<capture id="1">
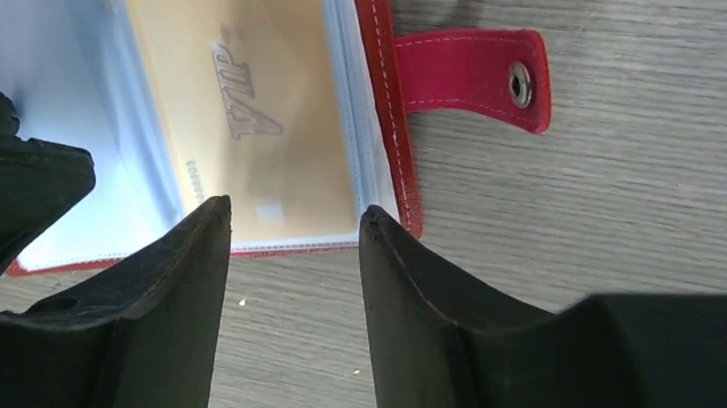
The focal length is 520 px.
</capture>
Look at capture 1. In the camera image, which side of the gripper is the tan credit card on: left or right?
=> left
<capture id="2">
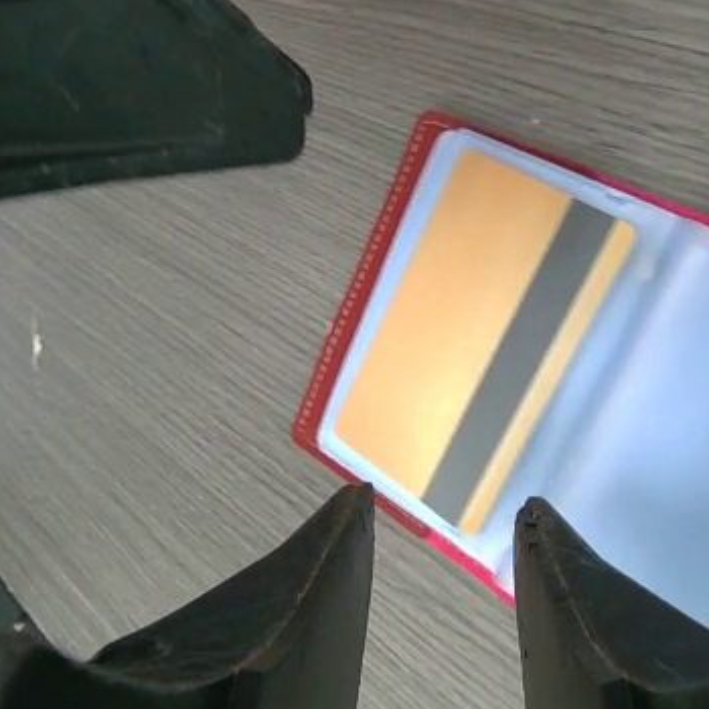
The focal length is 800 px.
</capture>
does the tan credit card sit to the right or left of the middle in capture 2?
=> right
